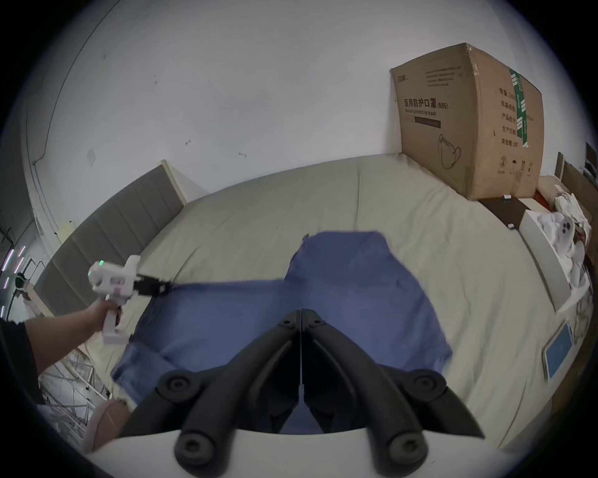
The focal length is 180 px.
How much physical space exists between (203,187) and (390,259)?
122.6 centimetres

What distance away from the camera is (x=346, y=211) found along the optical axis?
1.560 feet

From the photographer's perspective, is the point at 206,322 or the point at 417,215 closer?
the point at 206,322

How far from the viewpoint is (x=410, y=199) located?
0.45m

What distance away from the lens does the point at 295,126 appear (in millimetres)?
829

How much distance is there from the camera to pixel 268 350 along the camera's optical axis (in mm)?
66

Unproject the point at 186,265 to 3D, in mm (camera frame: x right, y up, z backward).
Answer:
(-351, -84, -479)

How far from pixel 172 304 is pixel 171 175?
109.4 cm

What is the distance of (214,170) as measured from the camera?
101.6 centimetres

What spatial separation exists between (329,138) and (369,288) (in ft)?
2.83

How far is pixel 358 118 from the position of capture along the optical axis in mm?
768

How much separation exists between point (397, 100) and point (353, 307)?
3.411 feet

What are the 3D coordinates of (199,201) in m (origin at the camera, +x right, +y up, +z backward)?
(-0.655, 0.247, -1.034)

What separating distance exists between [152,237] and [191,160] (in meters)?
0.56

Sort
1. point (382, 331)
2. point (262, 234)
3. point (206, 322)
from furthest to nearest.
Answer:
point (262, 234) → point (206, 322) → point (382, 331)

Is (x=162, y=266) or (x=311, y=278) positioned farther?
(x=162, y=266)

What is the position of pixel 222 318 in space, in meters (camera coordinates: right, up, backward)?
(-0.144, -0.149, -0.294)

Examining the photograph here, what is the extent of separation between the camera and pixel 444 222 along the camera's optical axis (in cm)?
34.1

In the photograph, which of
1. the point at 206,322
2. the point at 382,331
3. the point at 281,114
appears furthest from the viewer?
the point at 281,114

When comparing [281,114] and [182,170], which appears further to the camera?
[182,170]

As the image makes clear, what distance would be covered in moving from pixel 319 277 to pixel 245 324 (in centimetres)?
15.6

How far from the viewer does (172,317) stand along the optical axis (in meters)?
0.31

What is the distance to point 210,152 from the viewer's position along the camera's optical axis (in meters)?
0.94
